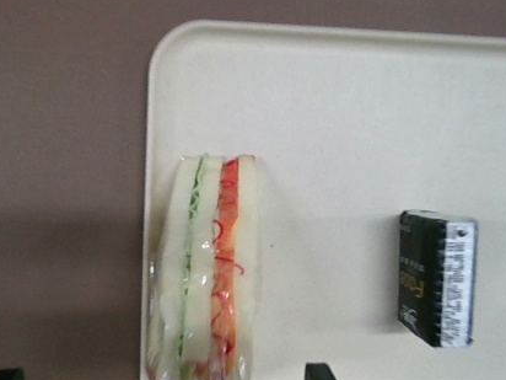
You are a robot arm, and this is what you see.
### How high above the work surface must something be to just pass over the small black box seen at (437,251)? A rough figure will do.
2 inches

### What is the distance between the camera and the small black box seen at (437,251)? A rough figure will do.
11 inches

